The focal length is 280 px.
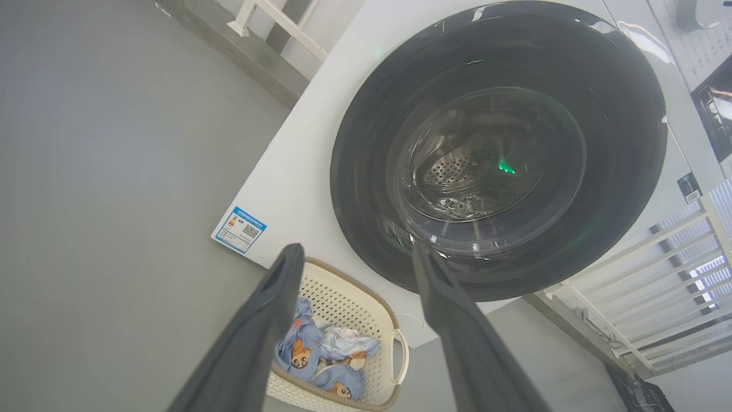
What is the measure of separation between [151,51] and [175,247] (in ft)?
2.138

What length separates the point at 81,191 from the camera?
1.544 ft

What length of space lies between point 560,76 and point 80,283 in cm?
71.8

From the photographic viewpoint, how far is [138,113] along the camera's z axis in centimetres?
65.5

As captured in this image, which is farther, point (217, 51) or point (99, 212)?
point (217, 51)

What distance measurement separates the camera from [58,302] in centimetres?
36.6

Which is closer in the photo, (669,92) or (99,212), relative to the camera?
(669,92)

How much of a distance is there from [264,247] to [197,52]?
2.658 feet

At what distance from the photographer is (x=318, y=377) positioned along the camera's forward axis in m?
0.486

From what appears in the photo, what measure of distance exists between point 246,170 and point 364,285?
445mm

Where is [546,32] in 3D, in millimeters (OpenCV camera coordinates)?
(207, -189, 310)

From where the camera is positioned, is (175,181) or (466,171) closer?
(466,171)

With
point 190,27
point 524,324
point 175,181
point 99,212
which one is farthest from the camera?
point 524,324

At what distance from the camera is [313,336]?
0.518 meters

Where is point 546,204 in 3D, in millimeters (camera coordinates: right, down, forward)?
(318, 9, 484)

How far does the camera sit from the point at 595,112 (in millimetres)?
364

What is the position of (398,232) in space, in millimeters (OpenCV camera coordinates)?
(61, 58, 496)

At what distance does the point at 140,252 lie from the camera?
478 millimetres

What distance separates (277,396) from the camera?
435mm

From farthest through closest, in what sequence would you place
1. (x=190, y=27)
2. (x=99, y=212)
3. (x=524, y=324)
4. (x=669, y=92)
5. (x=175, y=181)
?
1. (x=524, y=324)
2. (x=190, y=27)
3. (x=175, y=181)
4. (x=99, y=212)
5. (x=669, y=92)

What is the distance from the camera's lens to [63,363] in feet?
1.098

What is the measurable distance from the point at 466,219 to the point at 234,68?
0.954m

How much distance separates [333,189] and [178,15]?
975mm
